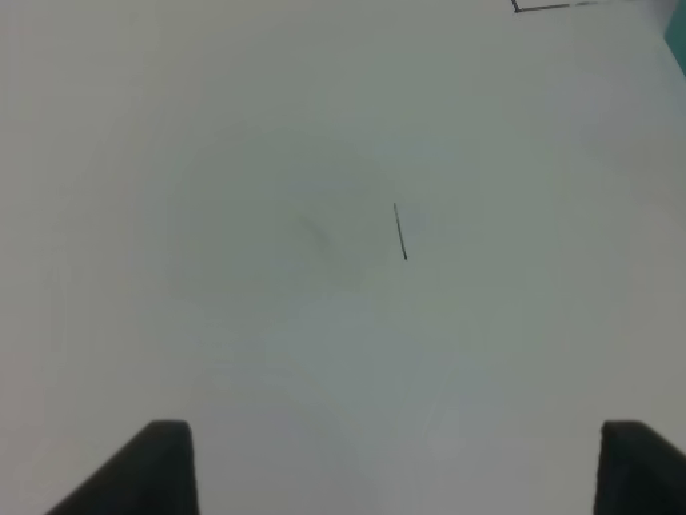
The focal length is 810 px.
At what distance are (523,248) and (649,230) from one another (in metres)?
0.064

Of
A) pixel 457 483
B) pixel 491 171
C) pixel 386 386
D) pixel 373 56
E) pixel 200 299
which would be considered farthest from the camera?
pixel 373 56

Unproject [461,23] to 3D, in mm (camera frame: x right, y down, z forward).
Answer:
(70, -140, 481)

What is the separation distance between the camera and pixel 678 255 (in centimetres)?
39.3

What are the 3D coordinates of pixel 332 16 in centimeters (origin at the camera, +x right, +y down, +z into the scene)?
(-0.6, -14.4, 48.5)

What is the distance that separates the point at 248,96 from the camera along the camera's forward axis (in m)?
0.452

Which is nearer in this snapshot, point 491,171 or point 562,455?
point 562,455

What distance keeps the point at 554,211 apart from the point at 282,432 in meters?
0.175

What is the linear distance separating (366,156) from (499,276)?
0.098m

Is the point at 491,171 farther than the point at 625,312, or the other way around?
the point at 491,171

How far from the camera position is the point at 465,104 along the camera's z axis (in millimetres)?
447

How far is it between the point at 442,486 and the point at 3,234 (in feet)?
0.793

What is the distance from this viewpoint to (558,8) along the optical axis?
0.487 metres

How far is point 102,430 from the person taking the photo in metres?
0.352

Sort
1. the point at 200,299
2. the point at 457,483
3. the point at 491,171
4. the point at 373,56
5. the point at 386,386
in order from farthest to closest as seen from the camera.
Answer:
the point at 373,56, the point at 491,171, the point at 200,299, the point at 386,386, the point at 457,483

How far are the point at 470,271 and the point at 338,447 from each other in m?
0.107

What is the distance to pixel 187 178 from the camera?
0.422 m

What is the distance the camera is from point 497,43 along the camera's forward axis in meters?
0.472

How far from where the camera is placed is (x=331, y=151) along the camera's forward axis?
431 millimetres

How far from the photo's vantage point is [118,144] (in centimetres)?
43.4

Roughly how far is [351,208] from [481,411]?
4.80 inches

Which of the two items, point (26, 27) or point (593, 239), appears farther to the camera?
point (26, 27)

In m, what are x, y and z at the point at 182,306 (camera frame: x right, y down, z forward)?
(-0.075, 0.023, 0.383)
